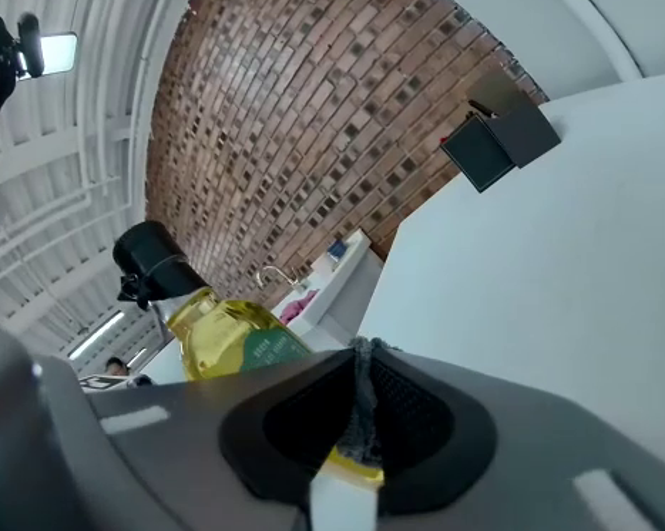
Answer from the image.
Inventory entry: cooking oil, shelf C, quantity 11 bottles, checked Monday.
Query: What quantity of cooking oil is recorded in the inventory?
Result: 11 bottles
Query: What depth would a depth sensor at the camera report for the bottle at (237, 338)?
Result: 4.2 inches
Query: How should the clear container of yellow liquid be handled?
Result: Grip it firmly around the body and keep it upright so the liquid doesn't spill.
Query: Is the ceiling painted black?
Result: No, the ceiling is white.
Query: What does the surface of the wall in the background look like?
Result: It is covered in rows of reddish-brown bricks, with some darker ones scattered among them.
